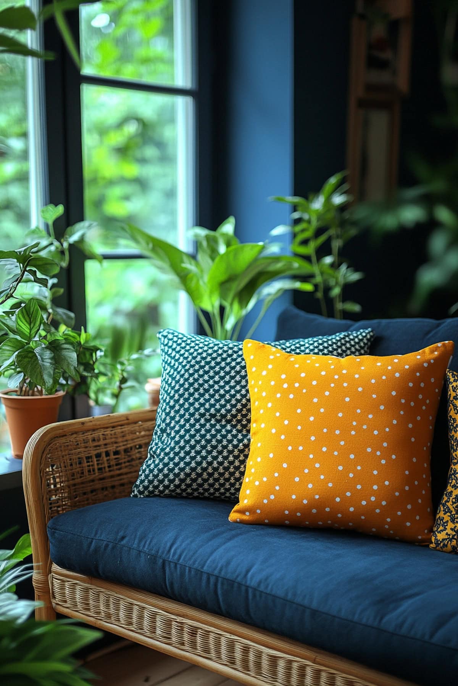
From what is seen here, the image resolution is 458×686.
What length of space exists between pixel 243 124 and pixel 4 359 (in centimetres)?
130

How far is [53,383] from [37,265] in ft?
0.91

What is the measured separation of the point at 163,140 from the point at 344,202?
2.17ft

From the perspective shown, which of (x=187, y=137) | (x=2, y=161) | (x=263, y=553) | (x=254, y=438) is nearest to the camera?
(x=263, y=553)

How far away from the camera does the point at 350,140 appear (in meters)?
2.56

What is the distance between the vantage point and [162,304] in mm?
2463

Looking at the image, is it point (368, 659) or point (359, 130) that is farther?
point (359, 130)

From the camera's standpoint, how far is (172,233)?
2.51 meters

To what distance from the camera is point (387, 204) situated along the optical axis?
2721 mm

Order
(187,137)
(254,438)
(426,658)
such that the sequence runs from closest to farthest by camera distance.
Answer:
(426,658) < (254,438) < (187,137)

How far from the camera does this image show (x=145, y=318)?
7.91 feet

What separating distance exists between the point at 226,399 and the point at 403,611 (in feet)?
2.23

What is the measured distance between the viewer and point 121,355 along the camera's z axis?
7.68ft

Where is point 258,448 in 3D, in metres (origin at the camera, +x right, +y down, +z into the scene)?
(0.06, 0.22, 1.52)

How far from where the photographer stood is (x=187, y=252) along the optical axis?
2.55 m

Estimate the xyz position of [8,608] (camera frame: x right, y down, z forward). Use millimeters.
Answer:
(-249, 300, 805)

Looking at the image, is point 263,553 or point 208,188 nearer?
point 263,553

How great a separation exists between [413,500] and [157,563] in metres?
0.52

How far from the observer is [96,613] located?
5.08ft

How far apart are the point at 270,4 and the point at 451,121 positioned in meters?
0.89

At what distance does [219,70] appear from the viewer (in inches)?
100

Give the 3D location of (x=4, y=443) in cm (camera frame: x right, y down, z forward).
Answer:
(-65, 29, 208)

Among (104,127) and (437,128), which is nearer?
(104,127)
